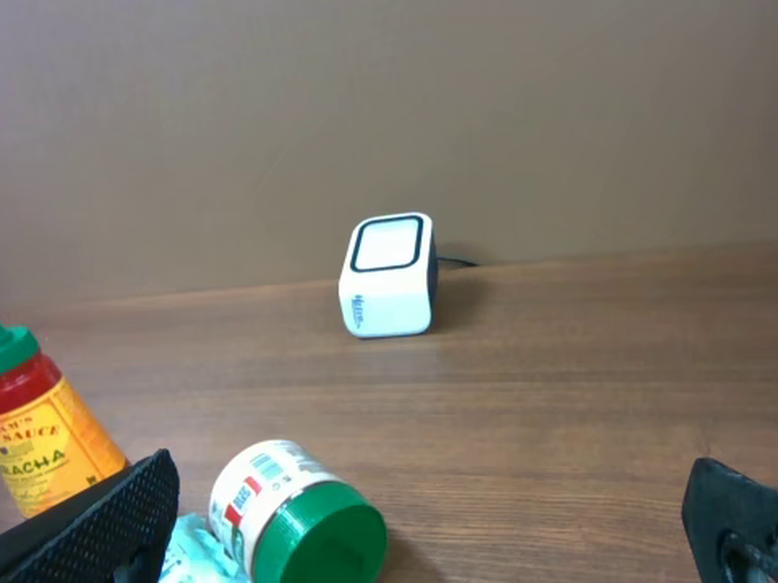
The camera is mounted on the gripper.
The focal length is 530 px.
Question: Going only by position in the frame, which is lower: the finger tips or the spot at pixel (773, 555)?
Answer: the spot at pixel (773, 555)

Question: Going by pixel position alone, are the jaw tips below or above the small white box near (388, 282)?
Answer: below

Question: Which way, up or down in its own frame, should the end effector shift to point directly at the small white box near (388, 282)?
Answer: down

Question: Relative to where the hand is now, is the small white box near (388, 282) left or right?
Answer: left

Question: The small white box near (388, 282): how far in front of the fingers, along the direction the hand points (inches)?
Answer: 15.2

